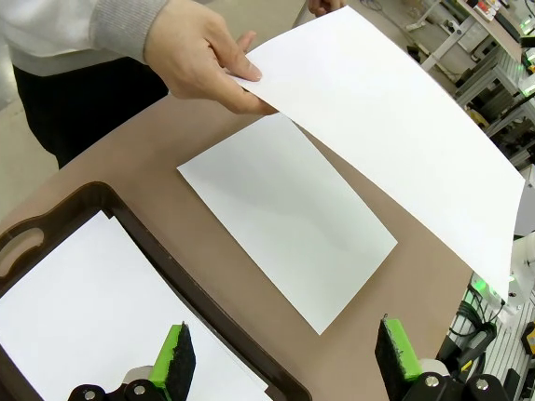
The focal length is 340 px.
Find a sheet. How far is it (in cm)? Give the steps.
Pixel: (267, 183)
Edges: (228, 138), (359, 290)
Apparent size = sqrt((359 - 228)^2 + (290 - 138)^2) = 201 px
Actual size ≈ 29.4 cm
Depth = focal length * actual size / apparent size = 340 * 29.4 / 201 = 49.7 cm
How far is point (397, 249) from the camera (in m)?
0.53
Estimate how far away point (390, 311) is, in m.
0.48
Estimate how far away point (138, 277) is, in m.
0.37
